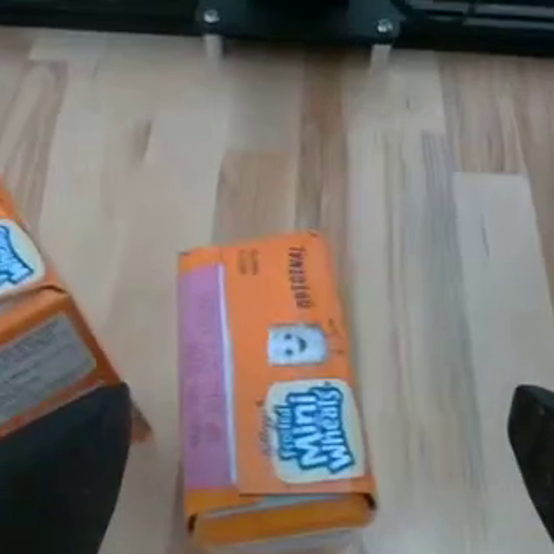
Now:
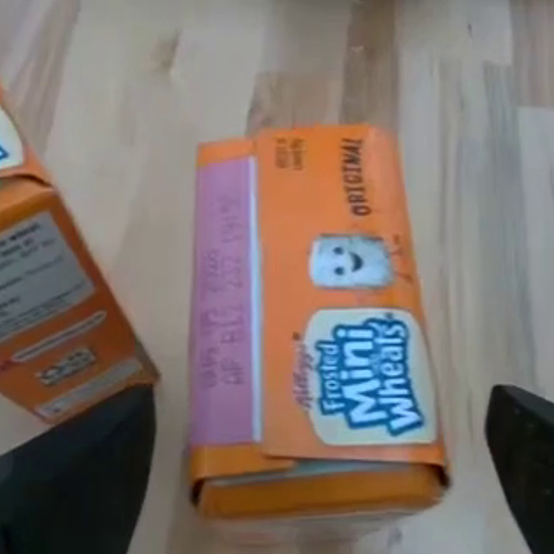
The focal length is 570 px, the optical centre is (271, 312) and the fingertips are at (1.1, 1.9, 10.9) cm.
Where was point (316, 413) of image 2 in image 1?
[276, 460]
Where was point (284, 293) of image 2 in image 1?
[249, 371]
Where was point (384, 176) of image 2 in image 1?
[321, 276]
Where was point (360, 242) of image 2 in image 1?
[304, 329]
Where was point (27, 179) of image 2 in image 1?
[48, 289]
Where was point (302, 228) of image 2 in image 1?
[260, 320]
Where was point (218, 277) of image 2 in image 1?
[199, 361]
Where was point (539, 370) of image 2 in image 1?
[478, 401]
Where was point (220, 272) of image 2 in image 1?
[200, 357]
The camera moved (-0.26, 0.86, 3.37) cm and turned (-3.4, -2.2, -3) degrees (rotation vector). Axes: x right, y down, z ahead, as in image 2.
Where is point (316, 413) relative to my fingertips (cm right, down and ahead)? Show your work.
Same point in image 1: (276, 460)
Lens distortion: small
Without the rotation = (276, 460) rotated by (3.4, 2.2, 3) degrees = (291, 425)
Parallax in x = 291 - 316 = -25 px
Pixels from centre = 291 - 271 = 20 px
Depth = (focal length * move right - pixels from centre * move ahead) / parallax = (570 * (-0.26) - 20 * 3.37) / (-25) = (-148.2 - 67.4) / (-25) = -215.6 / (-25) = 8.6 cm
Right of the camera = (x - centre x) * depth / focal length = (316 - 271) * 8.6 / 570 = 0.7 cm
Down from the camera = (y - centre y) * depth / focal length = (413 - 312) * 8.6 / 570 = 1.5 cm
From the fingertips = (right, down, depth) - fingertips = (0.7, 1.5, 8.6) - (1.1, 1.9, 10.9) = (-0.4, -0.4, -2.3) cm
Between the fingers? maybe
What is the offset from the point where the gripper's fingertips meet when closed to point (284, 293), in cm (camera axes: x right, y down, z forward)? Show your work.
Same point in image 1: (249, 371)
Lens distortion: small
Without the rotation = (249, 371) rotated by (3.4, 2.2, 3) degrees = (269, 336)
Parallax in y = 336 - 293 = 43 px
Pixels from centre = 336 - 312 = 24 px
Depth = (focal length * move down - pixels from centre * move ahead) / parallax = (570 * 0.86 - 24 * 3.37) / 43 = (490.2 - 80.88) / 43 = 409.32 / 43 = 9.5 cm
Right of the camera = (x - centre x) * depth / focal length = (284 - 271) * 9.5 / 570 = 0.2 cm
Down from the camera = (y - centre y) * depth / focal length = (293 - 312) * 9.5 / 570 = -0.3 cm
From the fingertips = (right, down, depth) - fingertips = (0.2, -0.3, 9.5) - (1.1, 1.9, 10.9) = (-0.9, -2.2, -1.4) cm
Between the fingers? no
